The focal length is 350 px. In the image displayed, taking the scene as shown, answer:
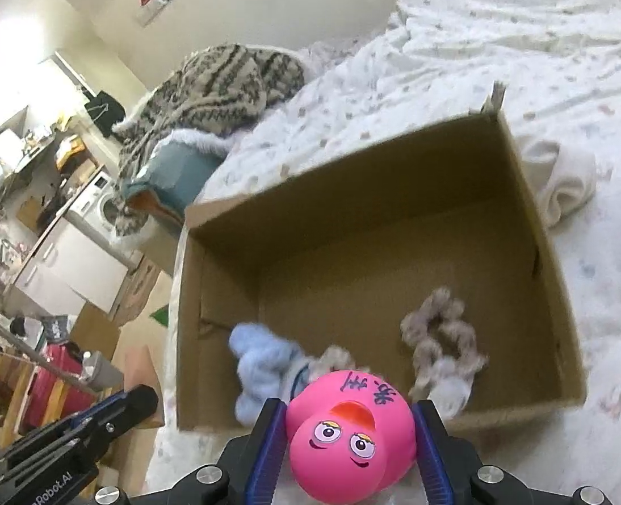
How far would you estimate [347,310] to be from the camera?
0.308 meters

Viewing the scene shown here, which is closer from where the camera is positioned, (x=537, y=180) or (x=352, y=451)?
(x=352, y=451)

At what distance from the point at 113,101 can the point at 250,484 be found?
3.625m

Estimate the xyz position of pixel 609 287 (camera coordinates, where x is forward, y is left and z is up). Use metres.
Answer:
(0.200, -0.233, -0.015)

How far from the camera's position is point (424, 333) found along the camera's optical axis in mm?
245

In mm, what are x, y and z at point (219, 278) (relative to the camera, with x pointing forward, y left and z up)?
(335, 89, -23)

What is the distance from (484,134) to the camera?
0.676ft

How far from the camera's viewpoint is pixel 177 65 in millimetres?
1539

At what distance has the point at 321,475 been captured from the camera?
7.5cm

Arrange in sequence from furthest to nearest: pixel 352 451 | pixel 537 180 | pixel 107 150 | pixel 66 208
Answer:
pixel 107 150 → pixel 66 208 → pixel 537 180 → pixel 352 451

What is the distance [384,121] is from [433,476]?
65.0cm

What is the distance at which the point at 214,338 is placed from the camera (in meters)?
0.306

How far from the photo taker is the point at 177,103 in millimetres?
847

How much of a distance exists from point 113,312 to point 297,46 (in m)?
2.249

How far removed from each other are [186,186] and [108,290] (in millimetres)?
2333

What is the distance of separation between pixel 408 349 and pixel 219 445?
0.199 meters

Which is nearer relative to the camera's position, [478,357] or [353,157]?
[478,357]

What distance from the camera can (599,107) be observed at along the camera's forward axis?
320 mm

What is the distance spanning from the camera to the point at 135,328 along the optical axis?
1.960 metres

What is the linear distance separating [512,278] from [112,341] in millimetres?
2346

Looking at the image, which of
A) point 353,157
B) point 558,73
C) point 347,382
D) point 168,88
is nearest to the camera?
point 347,382

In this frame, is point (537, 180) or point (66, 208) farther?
point (66, 208)

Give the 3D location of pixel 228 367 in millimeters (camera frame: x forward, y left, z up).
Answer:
(308, 78, -104)
